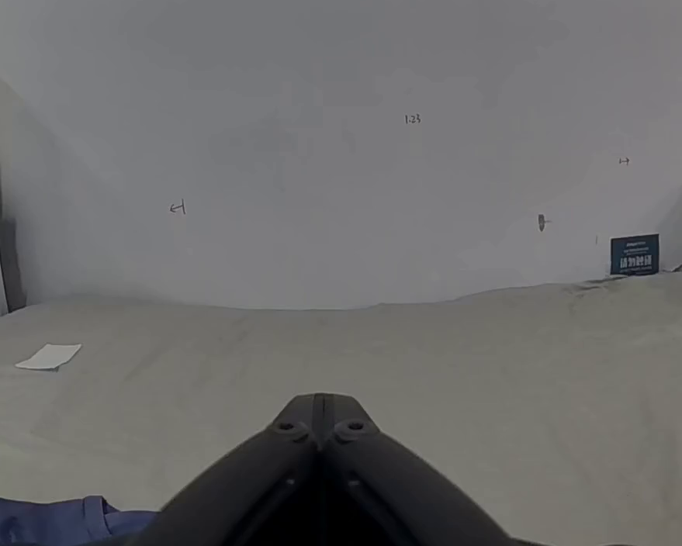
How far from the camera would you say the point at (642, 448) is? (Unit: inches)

About 16.2 in.

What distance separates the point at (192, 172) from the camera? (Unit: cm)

About 111.2 cm.

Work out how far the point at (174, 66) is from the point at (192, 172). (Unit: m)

About 0.304 m.

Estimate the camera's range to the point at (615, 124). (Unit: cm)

About 101.4 cm.

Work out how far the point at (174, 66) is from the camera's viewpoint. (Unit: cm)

About 104.9 cm.

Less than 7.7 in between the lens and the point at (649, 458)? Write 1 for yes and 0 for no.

0

